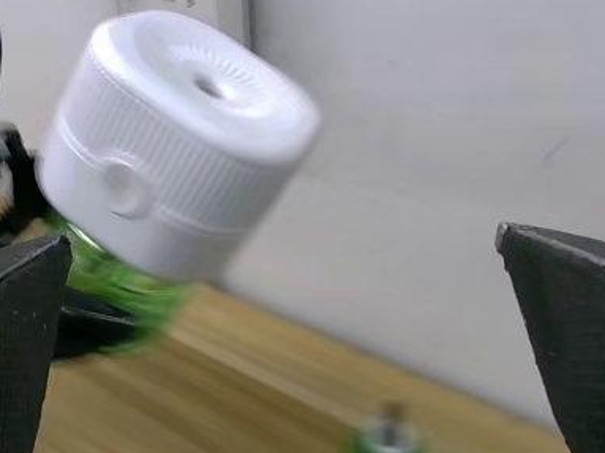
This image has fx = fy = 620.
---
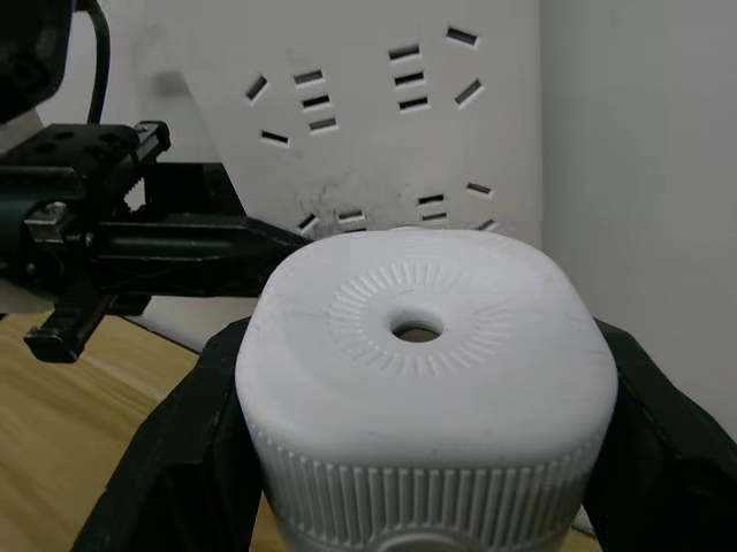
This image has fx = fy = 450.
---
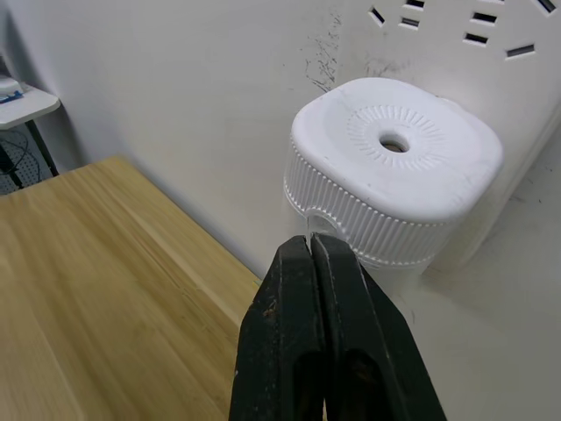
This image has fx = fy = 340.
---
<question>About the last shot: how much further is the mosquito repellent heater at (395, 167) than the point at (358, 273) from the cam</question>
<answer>Close to 0.8 inches.</answer>
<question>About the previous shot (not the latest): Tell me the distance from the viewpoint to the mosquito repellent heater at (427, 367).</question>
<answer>It's 2.5 inches away.</answer>
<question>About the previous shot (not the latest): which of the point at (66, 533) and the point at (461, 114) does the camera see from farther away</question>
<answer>The point at (66, 533) is the farther one.</answer>
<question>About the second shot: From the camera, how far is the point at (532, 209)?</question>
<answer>4.7 inches from the camera.</answer>
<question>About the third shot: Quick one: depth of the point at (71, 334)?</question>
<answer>Maybe 12.6 inches.</answer>
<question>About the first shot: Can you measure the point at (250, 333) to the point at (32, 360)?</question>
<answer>Roughly 13.8 inches in a straight line.</answer>
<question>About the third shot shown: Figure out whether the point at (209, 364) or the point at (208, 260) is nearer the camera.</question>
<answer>The point at (209, 364) is closer.</answer>
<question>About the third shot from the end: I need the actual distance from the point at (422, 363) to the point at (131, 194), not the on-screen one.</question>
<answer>Looks like 12.3 inches.</answer>
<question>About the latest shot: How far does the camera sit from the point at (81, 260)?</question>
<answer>Around 15.1 inches.</answer>
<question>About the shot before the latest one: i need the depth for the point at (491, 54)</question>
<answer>The camera is 3.8 inches from the point at (491, 54).</answer>
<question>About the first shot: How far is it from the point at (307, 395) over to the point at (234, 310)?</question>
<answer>Just about 3.3 inches.</answer>
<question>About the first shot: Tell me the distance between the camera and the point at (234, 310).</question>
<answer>Its depth is about 17.4 inches.</answer>
